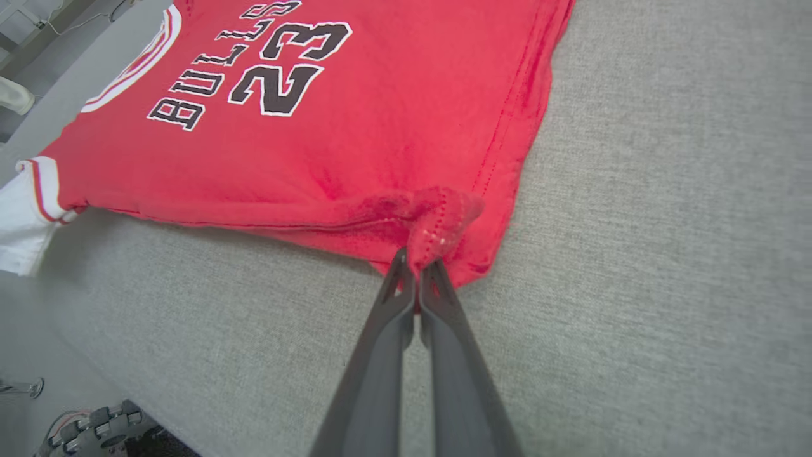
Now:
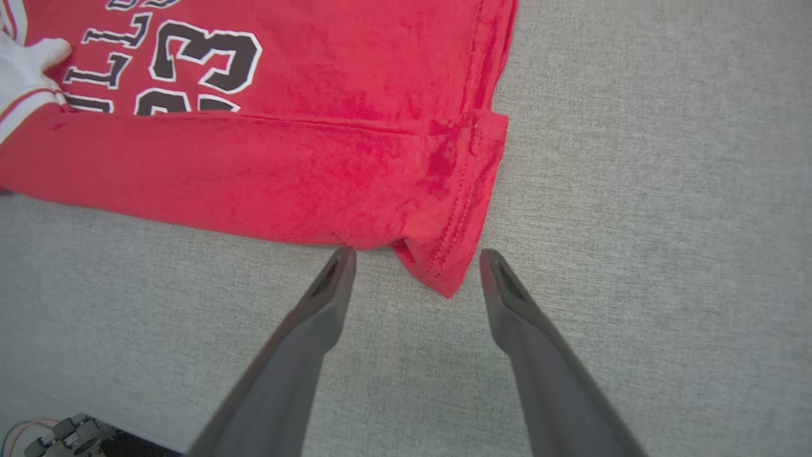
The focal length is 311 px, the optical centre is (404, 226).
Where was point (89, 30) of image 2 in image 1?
[222, 31]
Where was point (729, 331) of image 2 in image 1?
out of view
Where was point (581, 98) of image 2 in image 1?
[655, 98]
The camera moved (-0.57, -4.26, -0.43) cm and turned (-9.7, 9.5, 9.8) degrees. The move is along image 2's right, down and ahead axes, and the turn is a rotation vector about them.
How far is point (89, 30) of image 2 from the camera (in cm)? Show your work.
In image 1: (222, 31)
Lens distortion: too large to triangulate
Depth ~ 21.7 cm
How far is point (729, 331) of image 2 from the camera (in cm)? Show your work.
In image 1: out of view, so can't triangulate
Depth ~ 13.5 cm
